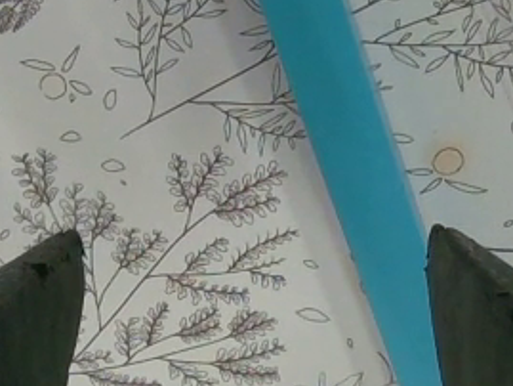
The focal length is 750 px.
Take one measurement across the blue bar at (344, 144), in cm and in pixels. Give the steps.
Physical size ~ 2.1 cm
Edge pixels: (317, 154), (388, 128)
Size in the image = sqrt((388 - 317)**2 + (154 - 128)**2) = 76 px
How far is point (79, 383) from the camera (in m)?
0.254
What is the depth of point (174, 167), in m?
0.223
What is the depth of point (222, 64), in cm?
21.1
